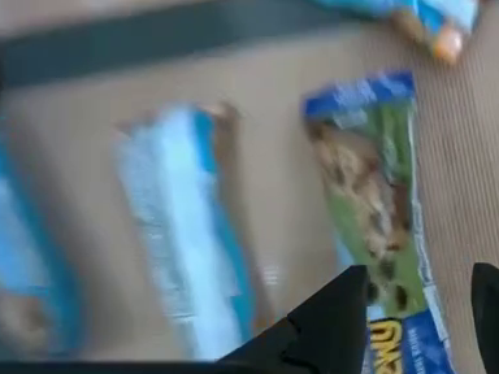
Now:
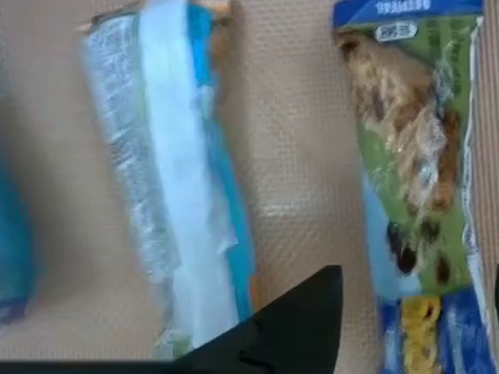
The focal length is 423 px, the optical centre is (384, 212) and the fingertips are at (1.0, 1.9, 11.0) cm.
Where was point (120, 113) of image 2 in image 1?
[145, 197]
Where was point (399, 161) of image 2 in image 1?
[359, 217]
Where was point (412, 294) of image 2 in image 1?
[377, 319]
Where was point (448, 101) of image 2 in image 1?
[395, 168]
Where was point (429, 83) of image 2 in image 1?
[378, 156]
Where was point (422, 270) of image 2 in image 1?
[384, 300]
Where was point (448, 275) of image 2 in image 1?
[406, 303]
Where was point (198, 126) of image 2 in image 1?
[206, 202]
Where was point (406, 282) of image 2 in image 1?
[371, 310]
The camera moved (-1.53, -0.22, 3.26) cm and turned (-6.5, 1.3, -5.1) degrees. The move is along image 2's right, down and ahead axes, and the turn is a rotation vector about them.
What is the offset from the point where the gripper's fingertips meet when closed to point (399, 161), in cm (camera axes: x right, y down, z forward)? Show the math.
Same point in image 1: (359, 217)
Lens distortion: small
With the camera's turn undone = (359, 217) rotated by (6.5, -1.3, 5.1) degrees = (351, 166)
Disparity in x = 351 − 399 = -48 px
Pixels from centre = 351 − 384 = -33 px
Depth = (focal length × move right − pixels from centre × move ahead) ÷ disparity = (423 × (-1.53) − (-33) × 3.26) ÷ (-48) = (-647.19 − (-107.58)) ÷ (-48) = -539.61 ÷ (-48) = 11.2 cm
Right of the camera = (x − centre x) × depth ÷ focal length = (399 − 384) × 11.2 ÷ 423 = 0.4 cm
Down from the camera = (y − centre y) × depth ÷ focal length = (161 − 212) × 11.2 ÷ 423 = -1.4 cm
Offset = (right, down, depth) − fingertips = (0.4, -1.4, 11.2) − (1.0, 1.9, 11.0) = (-0.6, -3.3, 0.2) cm
Between the fingers? no
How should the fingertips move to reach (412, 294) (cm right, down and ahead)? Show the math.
Same point in image 1: (377, 319)
Lens distortion: small
With the camera's turn undone = (377, 319) rotated by (6.5, -1.3, 5.1) degrees = (360, 268)
Disparity in x = 360 − 412 = -52 px
Pixels from centre = 360 − 384 = -24 px
Depth = (focal length × move right − pixels from centre × move ahead) ÷ disparity = (423 × (-1.53) − (-24) × 3.26) ÷ (-52) = (-647.19 − (-78.24)) ÷ (-52) = -568.95 ÷ (-52) = 10.9 cm
Right of the camera = (x − centre x) × depth ÷ focal length = (412 − 384) × 10.9 ÷ 423 = 0.7 cm
Down from the camera = (y − centre y) × depth ÷ focal length = (294 − 212) × 10.9 ÷ 423 = 2.1 cm
Offset = (right, down, depth) − fingertips = (0.7, 2.1, 10.9) − (1.0, 1.9, 11.0) = (-0.3, 0.2, -0.1) cm
Between the fingers? yes
